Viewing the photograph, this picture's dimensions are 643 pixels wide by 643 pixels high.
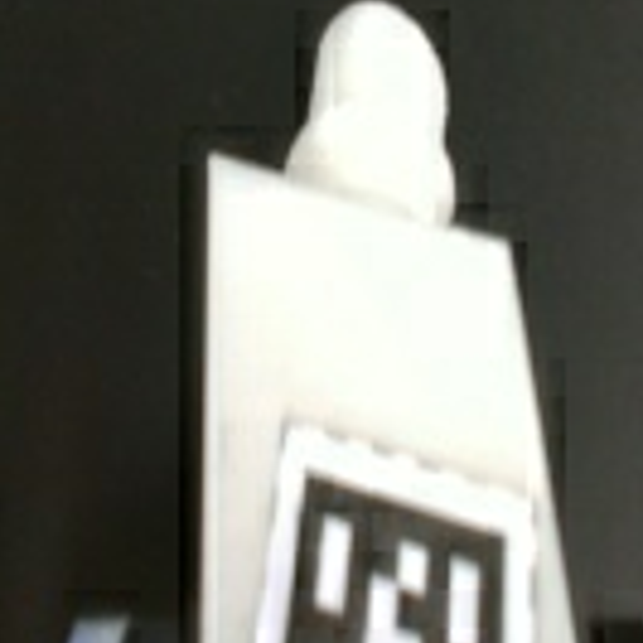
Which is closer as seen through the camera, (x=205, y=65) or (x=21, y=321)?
(x=21, y=321)

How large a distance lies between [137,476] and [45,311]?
0.02m

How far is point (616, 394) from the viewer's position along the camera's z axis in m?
0.12

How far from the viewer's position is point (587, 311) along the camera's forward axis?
0.425 feet

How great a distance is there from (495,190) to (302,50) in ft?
0.13

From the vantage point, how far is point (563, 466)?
0.12 meters

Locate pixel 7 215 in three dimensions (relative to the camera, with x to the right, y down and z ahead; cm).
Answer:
(-5.3, -1.0, 13.1)

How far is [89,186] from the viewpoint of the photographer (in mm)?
134

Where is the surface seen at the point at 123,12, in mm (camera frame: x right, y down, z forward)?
(-38, -34, 148)

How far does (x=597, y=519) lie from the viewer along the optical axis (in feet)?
0.38

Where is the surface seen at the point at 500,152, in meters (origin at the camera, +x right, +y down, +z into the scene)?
(0.033, -0.018, 0.140)

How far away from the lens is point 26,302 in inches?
4.93

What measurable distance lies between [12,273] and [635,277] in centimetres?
10.6

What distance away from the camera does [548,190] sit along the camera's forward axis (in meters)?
0.14

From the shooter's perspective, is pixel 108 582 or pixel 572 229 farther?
pixel 572 229

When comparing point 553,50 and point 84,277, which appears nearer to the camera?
point 84,277

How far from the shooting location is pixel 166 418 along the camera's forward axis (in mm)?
119

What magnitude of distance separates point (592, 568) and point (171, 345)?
2.67 inches

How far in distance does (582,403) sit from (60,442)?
8.2 centimetres

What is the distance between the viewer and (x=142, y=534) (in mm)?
113
